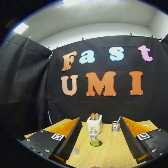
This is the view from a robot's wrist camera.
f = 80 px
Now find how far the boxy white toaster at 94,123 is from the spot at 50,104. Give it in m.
about 0.884 m
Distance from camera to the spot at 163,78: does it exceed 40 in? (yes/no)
no
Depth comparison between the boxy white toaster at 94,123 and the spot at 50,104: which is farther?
the spot at 50,104
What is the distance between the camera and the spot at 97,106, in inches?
about 31.6 in
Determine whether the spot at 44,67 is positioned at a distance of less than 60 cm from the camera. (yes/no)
no
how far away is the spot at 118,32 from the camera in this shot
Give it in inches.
about 40.7 in
